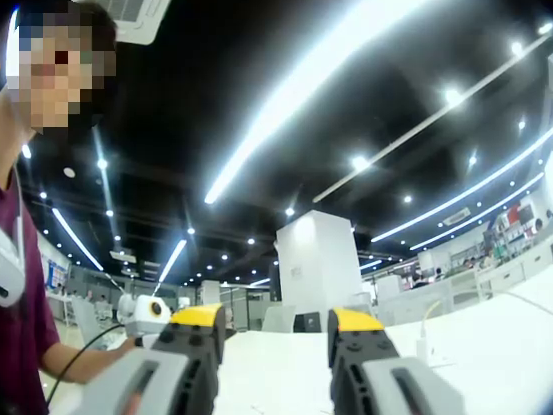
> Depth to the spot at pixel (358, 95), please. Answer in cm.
206 cm
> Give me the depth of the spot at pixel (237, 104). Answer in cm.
205 cm
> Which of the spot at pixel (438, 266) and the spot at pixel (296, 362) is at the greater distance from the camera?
the spot at pixel (438, 266)
